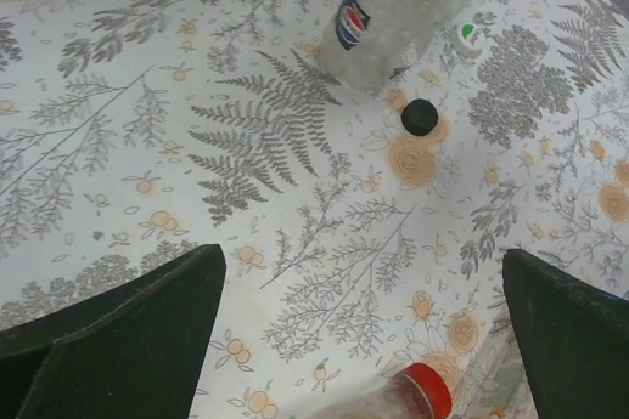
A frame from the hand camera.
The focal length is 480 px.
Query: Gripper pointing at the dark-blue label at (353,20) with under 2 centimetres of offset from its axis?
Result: No.
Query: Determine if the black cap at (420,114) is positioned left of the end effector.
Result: No.
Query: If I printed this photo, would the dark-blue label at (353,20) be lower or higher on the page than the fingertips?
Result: Higher.
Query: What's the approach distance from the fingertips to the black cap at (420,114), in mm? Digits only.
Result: 228
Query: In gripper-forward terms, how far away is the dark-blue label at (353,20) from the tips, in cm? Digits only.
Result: 21.8
